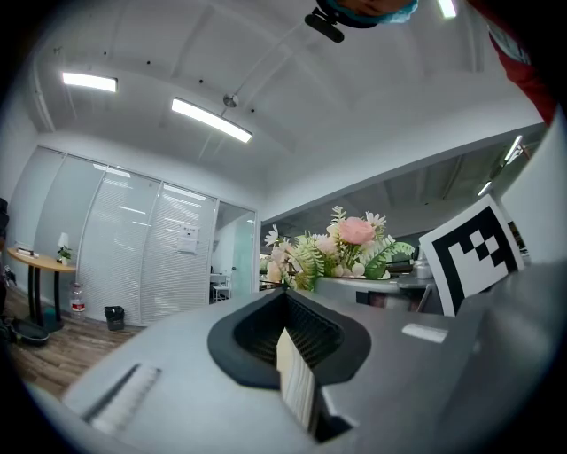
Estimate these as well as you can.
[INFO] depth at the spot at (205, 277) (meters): 2.09
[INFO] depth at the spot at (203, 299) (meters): 1.99
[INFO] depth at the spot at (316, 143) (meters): 2.41
